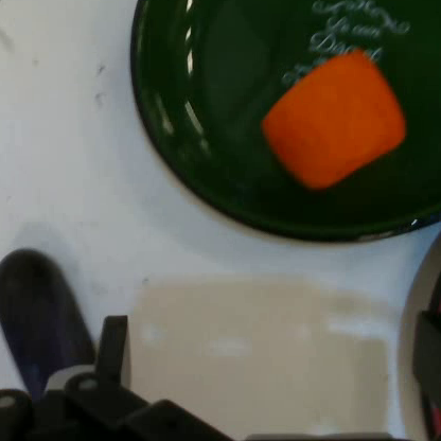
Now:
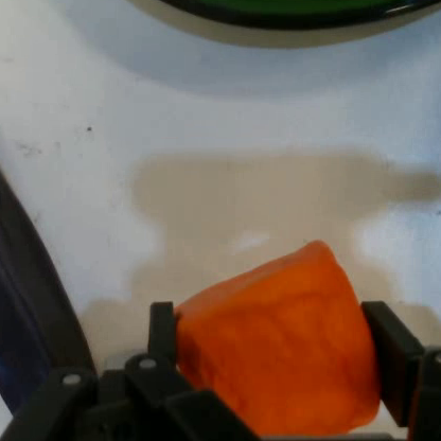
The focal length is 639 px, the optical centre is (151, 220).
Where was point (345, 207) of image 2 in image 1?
[324, 363]
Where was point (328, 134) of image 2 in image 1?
[315, 309]
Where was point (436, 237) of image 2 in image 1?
[386, 394]
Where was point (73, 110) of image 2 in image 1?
[136, 266]
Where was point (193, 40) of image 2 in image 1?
[227, 231]
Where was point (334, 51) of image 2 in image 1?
[324, 253]
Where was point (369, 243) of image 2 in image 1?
[339, 392]
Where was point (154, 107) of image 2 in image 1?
[195, 272]
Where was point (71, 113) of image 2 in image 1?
[134, 268]
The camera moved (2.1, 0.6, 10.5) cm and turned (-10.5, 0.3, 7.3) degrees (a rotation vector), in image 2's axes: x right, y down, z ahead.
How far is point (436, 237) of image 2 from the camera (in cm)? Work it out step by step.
Match in image 1: (386, 394)
Lens distortion: small
Without the rotation = (386, 394) rotated by (10.5, -0.3, -7.3) degrees = (388, 243)
Shift in x = 388 − 436 = -48 px
Pixels from centre = 388 − 151 = 237 px
Depth = (focal length × move right − pixels from centre × move ahead) / shift = (639 × 2.1 − 237 × 10.5) / (-48) = (1341.9 − 2488.5) / (-48) = -1146.6 / (-48) = 23.9 cm
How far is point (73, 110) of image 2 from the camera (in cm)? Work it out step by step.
Match in image 1: (136, 266)
Lens distortion: small
Without the rotation = (136, 266) rotated by (10.5, -0.3, -7.3) degrees = (131, 151)
Shift in x = 131 − 73 = 58 px
Pixels from centre = 131 − 151 = -20 px
Depth = (focal length × move right − pixels from centre × move ahead) / shift = (639 × 2.1 − (-20) × 10.5) / 58 = (1341.9 − (-210)) / 58 = 1551.9 / 58 = 26.8 cm
